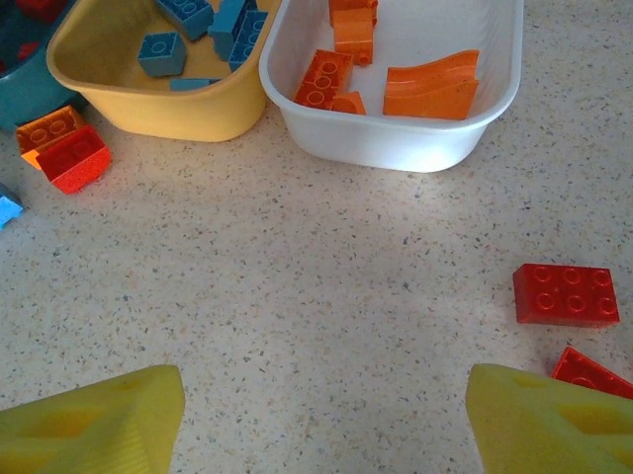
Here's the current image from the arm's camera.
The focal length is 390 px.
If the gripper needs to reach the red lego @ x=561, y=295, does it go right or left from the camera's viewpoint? right
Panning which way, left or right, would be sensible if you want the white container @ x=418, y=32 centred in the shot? right
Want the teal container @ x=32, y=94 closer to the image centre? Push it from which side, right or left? left
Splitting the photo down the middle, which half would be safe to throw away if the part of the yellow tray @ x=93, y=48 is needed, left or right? right
